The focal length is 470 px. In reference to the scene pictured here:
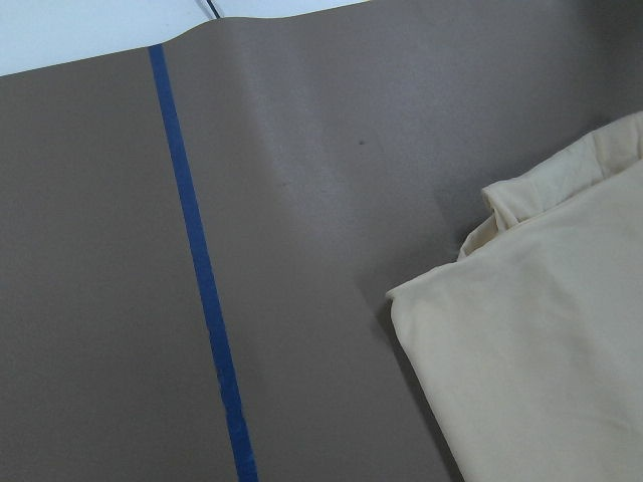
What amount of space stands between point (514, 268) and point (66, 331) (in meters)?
0.273

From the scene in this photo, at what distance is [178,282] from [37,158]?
0.130m

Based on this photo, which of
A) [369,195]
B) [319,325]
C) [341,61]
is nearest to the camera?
[319,325]

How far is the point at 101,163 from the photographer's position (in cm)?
30.8

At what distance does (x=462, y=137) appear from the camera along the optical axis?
0.323 meters

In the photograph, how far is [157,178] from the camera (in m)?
0.306

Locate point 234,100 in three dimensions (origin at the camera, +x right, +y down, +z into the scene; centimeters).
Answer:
(-6.1, -10.0, 32.6)

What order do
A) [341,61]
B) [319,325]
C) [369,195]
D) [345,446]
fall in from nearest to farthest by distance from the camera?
[345,446] < [319,325] < [369,195] < [341,61]

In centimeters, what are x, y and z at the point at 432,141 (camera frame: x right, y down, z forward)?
(7.6, -7.1, 32.1)

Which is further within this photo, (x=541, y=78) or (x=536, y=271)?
(x=541, y=78)

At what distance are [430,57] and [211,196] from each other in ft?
0.621

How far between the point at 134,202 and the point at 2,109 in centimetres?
11.9

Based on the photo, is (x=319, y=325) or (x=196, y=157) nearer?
(x=319, y=325)

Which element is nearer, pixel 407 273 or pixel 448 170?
pixel 407 273

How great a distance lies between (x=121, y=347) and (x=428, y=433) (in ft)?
0.597

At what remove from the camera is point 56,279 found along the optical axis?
0.282m

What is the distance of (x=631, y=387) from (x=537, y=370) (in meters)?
0.056

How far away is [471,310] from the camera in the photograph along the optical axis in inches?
11.18

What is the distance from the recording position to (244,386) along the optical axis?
267mm

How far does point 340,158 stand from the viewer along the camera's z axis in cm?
31.5

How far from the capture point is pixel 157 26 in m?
0.359

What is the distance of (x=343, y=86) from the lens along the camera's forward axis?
333 mm

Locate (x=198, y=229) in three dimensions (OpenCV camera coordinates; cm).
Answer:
(-7.8, -0.9, 29.5)
